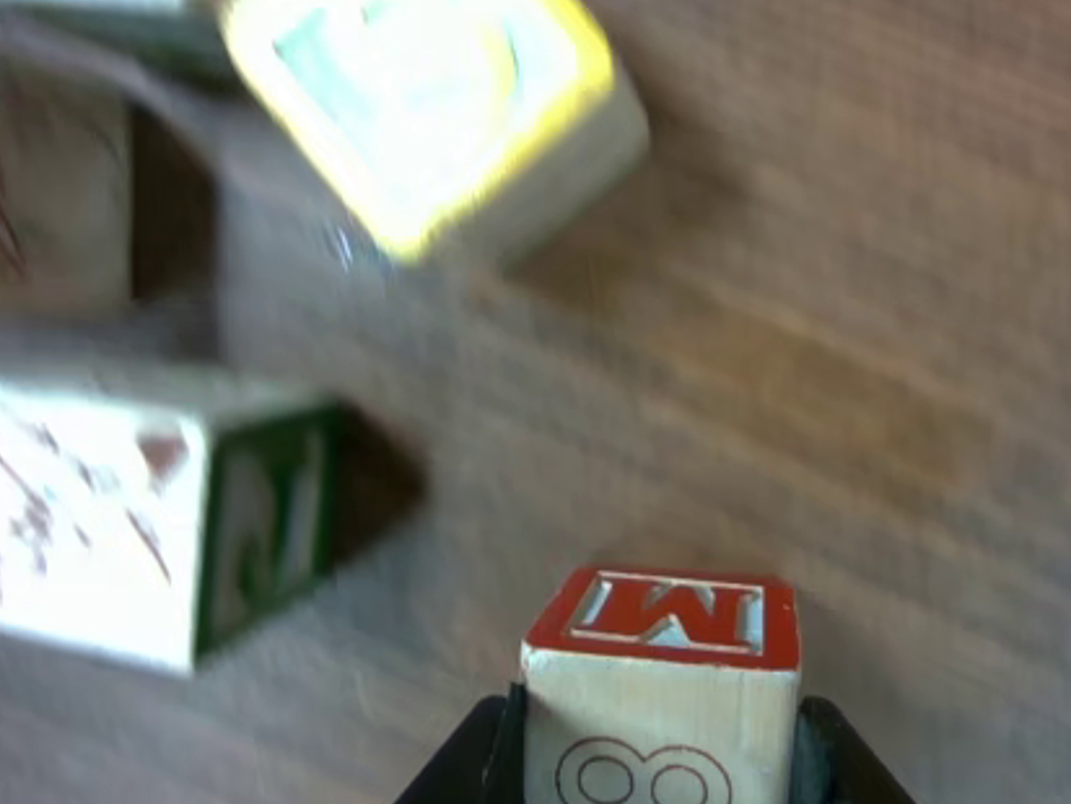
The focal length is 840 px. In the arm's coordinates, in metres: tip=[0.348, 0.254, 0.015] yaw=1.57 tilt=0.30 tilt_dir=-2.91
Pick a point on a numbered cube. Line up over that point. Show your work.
Numbered cube: pixel (141, 470)
Where the gripper would land: (658, 739)
Error right in the image ≈ -0.056 m
Error up in the image ≈ 0.031 m
Image right, in the arm's axes = (cos(yaw), sin(yaw)) = (cos(1.57), sin(1.57)) = (0.001, 1.000)
Image up, in the arm's axes = (-sin(yaw), cos(yaw)) = (-1.000, 0.001)
Move = error right · image right + error up · image up = -0.056 · (0.001, 1.000) + 0.031 · (-1.000, 0.001) = (-0.031, -0.056) m
New position = tip + move = (0.348, 0.254) + (-0.031, -0.056) = (0.317, 0.198) m
Length of the move = √((-0.031)² + (-0.056)²) = 0.064 m
Lined up to begin with (within 0.02 m)? 0.064 ≥ 0.02, so no
